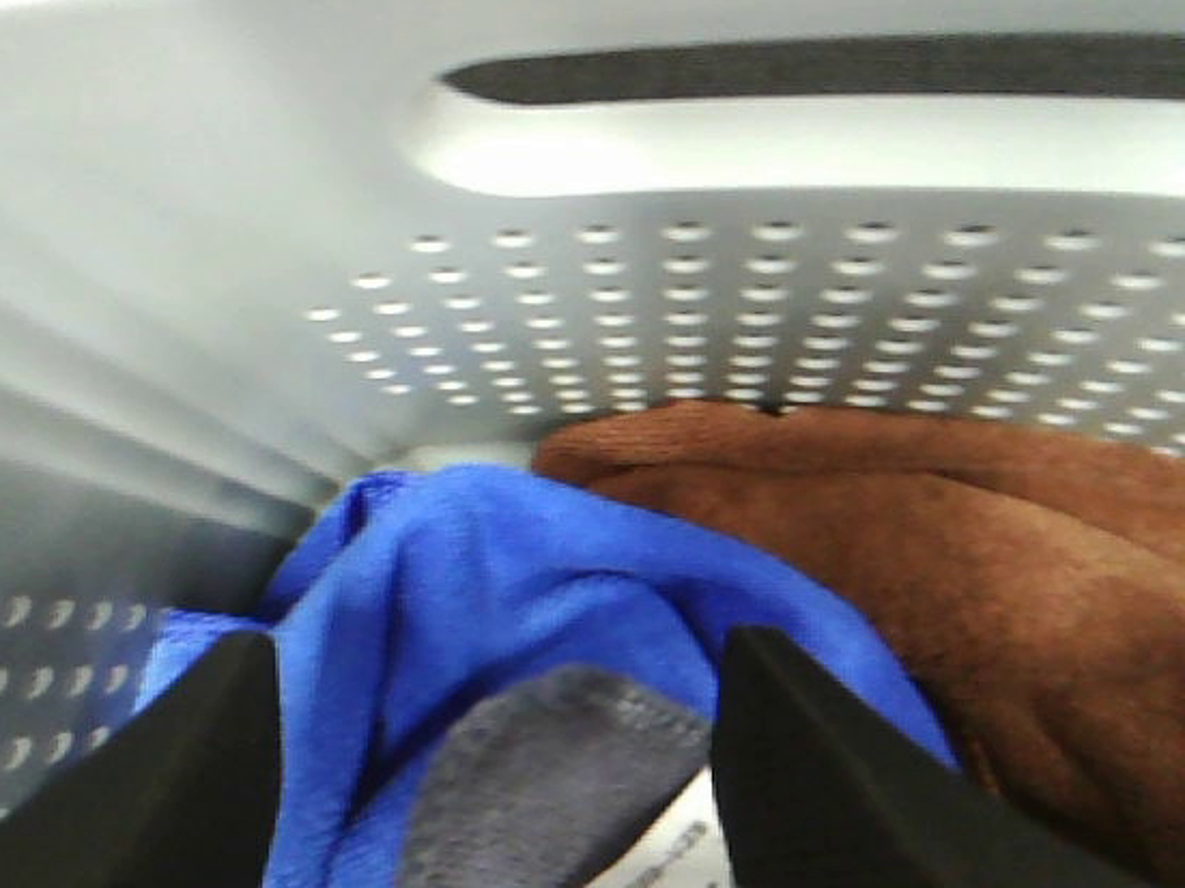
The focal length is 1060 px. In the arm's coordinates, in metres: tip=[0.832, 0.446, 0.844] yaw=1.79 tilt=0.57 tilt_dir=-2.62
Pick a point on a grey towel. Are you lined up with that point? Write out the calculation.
Grey towel: pixel (497, 831)
Spot straight below the gripper: (526, 691)
Error right in the picture ≈ -0.003 m
Error up in the picture ≈ -0.018 m
Picture right, in the arm's axes = (cos(yaw), sin(yaw)) = (cos(1.79), sin(1.79)) = (-0.217, 0.976)
Picture up, in the arm's axes = (-sin(yaw), cos(yaw)) = (-0.976, -0.217)
Move = error right · picture right + error up · picture up = -0.003 · (-0.217, 0.976) + (-0.018) · (-0.976, -0.217) = (0.018, 0.001) m
New position = tip + move = (0.832, 0.446) + (0.018, 0.001) = (0.850, 0.447) m
Length of the move = √(0.018² + 0.001²) = 0.018 m
Lined up (within 0.02 m)? 0.018 < 0.02, so yes
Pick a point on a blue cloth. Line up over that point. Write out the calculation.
Blue cloth: pixel (457, 583)
Spot straight below the gripper: (526, 691)
Error right in the picture ≈ -0.011 m
Error up in the picture ≈ 0.015 m
Picture right, in the arm's axes = (cos(yaw), sin(yaw)) = (cos(1.79), sin(1.79)) = (-0.217, 0.976)
Picture up, in the arm's axes = (-sin(yaw), cos(yaw)) = (-0.976, -0.217)
Move = error right · picture right + error up · picture up = -0.011 · (-0.217, 0.976) + 0.015 · (-0.976, -0.217) = (-0.012, -0.014) m
New position = tip + move = (0.832, 0.446) + (-0.012, -0.014) = (0.820, 0.432) m
Length of the move = √((-0.012)² + (-0.014)²) = 0.018 m
Already lined up (within 0.02 m)? 0.018 < 0.02, so yes
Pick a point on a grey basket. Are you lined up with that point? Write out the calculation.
Grey basket: pixel (134, 241)
Spot straight below the gripper: (526, 691)
Error right in the picture ≈ -0.040 m
Error up in the picture ≈ 0.052 m
Picture right, in the arm's axes = (cos(yaw), sin(yaw)) = (cos(1.79), sin(1.79)) = (-0.217, 0.976)
Picture up, in the arm's axes = (-sin(yaw), cos(yaw)) = (-0.976, -0.217)
Move = error right · picture right + error up · picture up = -0.040 · (-0.217, 0.976) + 0.052 · (-0.976, -0.217) = (-0.042, -0.050) m
New position = tip + move = (0.832, 0.446) + (-0.042, -0.050) = (0.790, 0.396) m
Length of the move = √((-0.042)² + (-0.050)²) = 0.065 m
Lined up (within 0.02 m)? 0.065 ≥ 0.02, so no
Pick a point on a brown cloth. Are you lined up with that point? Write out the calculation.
Brown cloth: pixel (927, 564)
Spot straight below the gripper: (526, 691)
Error right in the picture ≈ 0.063 m
Error up in the picture ≈ 0.019 m
Picture right, in the arm's axes = (cos(yaw), sin(yaw)) = (cos(1.79), sin(1.79)) = (-0.217, 0.976)
Picture up, in the arm's axes = (-sin(yaw), cos(yaw)) = (-0.976, -0.217)
Move = error right · picture right + error up · picture up = 0.063 · (-0.217, 0.976) + 0.019 · (-0.976, -0.217) = (-0.032, 0.057) m
New position = tip + move = (0.832, 0.446) + (-0.032, 0.057) = (0.800, 0.503) m
Length of the move = √((-0.032)² + 0.057²) = 0.065 m
Lined up (within 0.02 m)? 0.065 ≥ 0.02, so no
